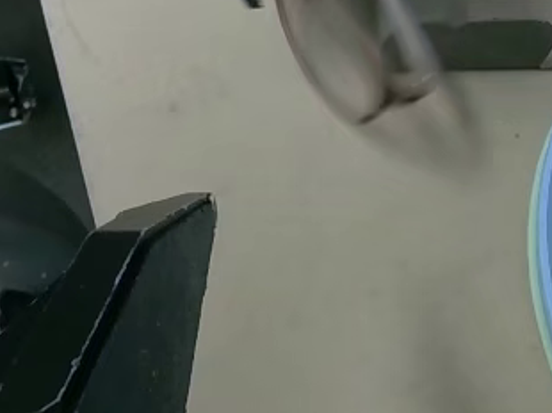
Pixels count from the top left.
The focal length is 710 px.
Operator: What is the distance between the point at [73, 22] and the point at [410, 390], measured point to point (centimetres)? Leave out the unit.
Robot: 15.4
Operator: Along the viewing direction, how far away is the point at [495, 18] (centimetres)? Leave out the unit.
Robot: 22.3
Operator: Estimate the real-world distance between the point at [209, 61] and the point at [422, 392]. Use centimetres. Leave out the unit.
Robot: 12.0
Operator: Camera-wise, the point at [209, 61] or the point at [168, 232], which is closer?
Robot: point at [168, 232]
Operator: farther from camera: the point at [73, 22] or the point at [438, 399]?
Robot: point at [73, 22]
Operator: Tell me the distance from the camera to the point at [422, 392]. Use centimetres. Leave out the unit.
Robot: 19.5
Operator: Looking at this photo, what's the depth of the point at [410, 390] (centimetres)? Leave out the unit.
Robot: 19.5
